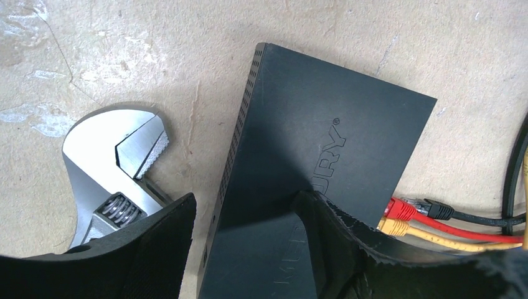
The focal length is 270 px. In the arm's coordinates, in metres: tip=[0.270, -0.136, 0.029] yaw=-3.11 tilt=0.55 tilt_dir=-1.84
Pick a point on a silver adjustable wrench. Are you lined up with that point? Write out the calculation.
Silver adjustable wrench: pixel (116, 141)
Where the gripper would land: (253, 195)
Gap right in the picture ≈ -0.067 m
Gap up in the picture ≈ 0.033 m
Picture right, in the arm's axes = (cos(yaw), sin(yaw)) = (cos(-3.11), sin(-3.11)) = (-1.000, -0.032)
Picture up, in the arm's axes = (-sin(yaw), cos(yaw)) = (0.032, -1.000)
Move = gap right · picture right + gap up · picture up = -0.067 · (-1.000, -0.032) + 0.033 · (0.032, -1.000) = (0.068, -0.031) m
Target = tip + move = (0.270, -0.136) + (0.068, -0.031) = (0.338, -0.167) m
Length of the move = √(0.068² + (-0.031)²) = 0.075 m
Lined up (within 0.02 m)? 0.075 ≥ 0.02, so no
